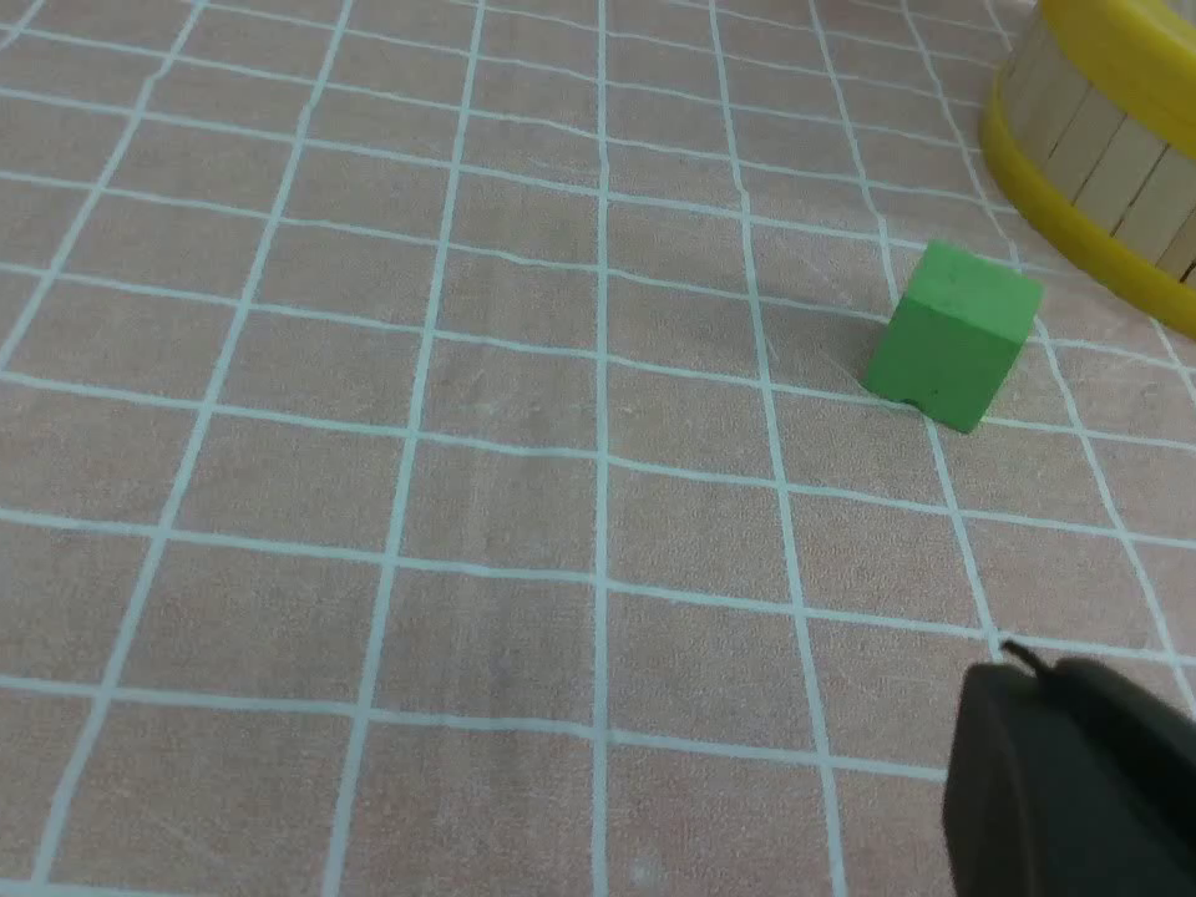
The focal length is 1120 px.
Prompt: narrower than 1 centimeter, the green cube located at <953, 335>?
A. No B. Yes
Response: A.

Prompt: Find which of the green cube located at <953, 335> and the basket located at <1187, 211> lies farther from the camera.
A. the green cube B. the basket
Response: B.

